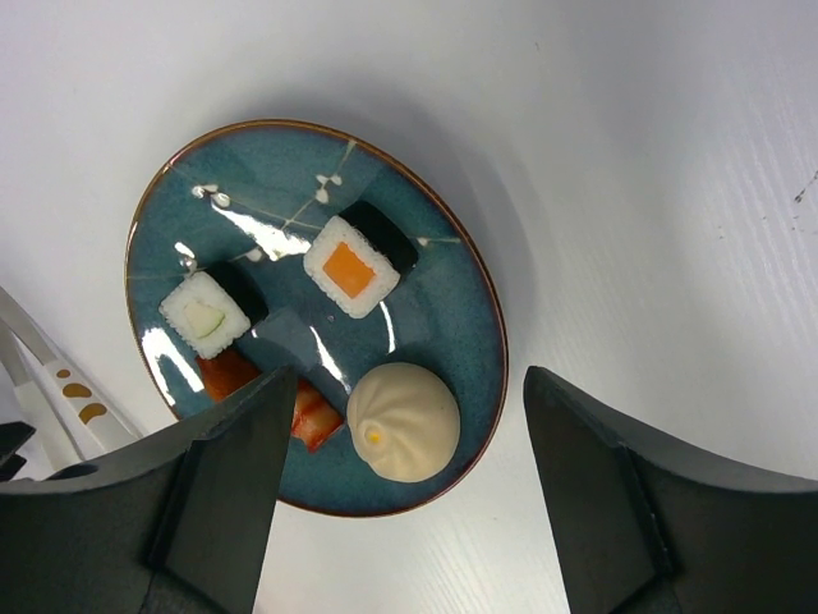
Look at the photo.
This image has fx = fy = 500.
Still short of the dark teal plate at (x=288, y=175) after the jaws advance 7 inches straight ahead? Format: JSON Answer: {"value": false}
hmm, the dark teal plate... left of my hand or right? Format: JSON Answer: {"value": "left"}
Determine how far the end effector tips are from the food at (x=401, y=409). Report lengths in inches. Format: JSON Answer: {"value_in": 3.2}
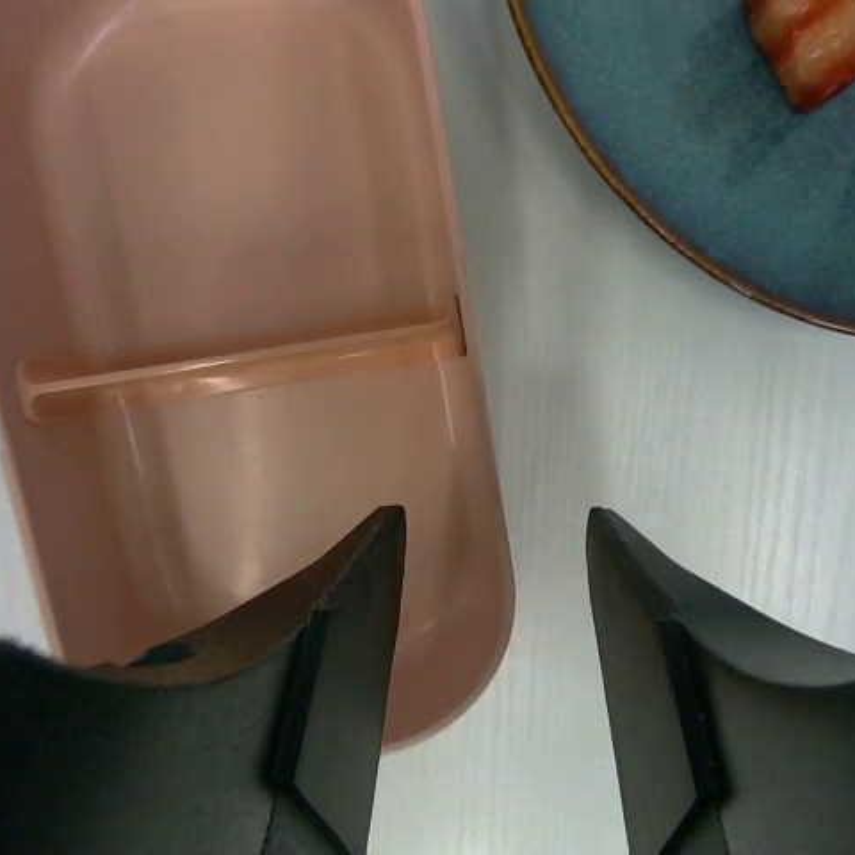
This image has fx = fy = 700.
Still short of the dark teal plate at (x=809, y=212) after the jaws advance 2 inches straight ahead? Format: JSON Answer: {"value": true}
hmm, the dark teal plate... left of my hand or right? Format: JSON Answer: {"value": "right"}
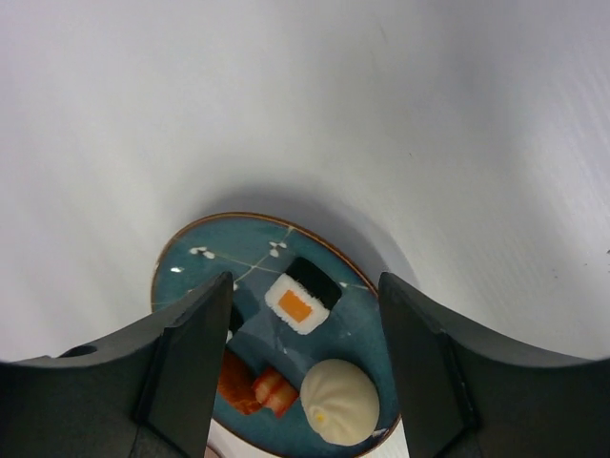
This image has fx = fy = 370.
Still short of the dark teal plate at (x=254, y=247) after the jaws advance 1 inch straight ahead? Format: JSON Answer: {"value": true}
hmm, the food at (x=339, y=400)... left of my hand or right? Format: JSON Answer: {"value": "right"}
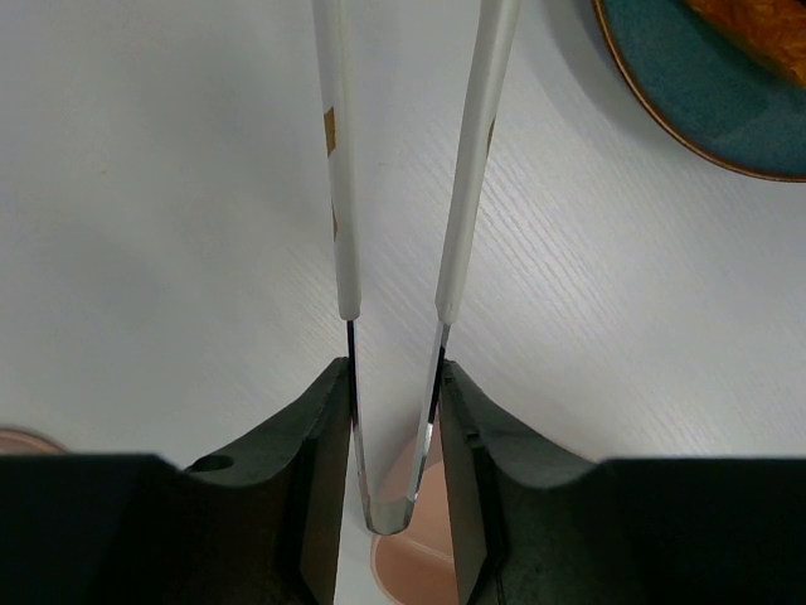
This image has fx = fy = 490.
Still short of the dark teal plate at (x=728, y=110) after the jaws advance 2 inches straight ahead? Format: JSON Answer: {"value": true}
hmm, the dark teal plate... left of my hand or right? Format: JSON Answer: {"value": "right"}
